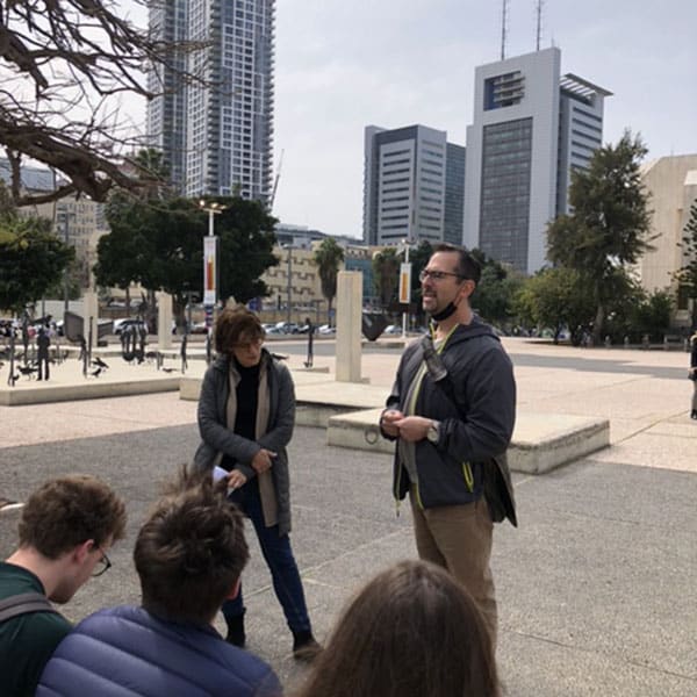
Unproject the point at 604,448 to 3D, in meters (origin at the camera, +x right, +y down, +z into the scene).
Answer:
(3.11, 1.22, 9.29)

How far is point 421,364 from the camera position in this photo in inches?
126

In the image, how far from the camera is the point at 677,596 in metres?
4.45

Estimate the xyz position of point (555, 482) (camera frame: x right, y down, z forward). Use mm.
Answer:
(2010, 1301, 7414)

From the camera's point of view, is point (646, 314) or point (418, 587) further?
point (646, 314)

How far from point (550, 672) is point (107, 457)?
6.02m

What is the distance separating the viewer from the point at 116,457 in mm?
8344

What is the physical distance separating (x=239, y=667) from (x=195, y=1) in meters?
6.54

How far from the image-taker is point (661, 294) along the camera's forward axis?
51.4 m

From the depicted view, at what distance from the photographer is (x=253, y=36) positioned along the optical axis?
10.6 metres

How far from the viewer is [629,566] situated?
16.3 feet

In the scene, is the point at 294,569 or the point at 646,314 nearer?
the point at 294,569

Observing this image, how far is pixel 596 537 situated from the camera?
560cm

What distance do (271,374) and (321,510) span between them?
2.68 m

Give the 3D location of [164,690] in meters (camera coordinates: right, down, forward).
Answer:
(-0.36, 0.68, 1.52)

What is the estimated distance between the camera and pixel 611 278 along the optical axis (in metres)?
47.3

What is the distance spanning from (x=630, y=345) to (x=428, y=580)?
1968 inches

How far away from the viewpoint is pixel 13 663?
1.68 metres

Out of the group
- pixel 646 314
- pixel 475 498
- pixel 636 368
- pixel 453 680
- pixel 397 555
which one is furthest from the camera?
pixel 646 314

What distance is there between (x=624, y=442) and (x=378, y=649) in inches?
371

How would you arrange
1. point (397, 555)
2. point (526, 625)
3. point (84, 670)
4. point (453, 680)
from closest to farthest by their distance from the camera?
point (453, 680)
point (84, 670)
point (526, 625)
point (397, 555)

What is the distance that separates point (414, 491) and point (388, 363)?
2374 centimetres

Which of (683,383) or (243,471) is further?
(683,383)
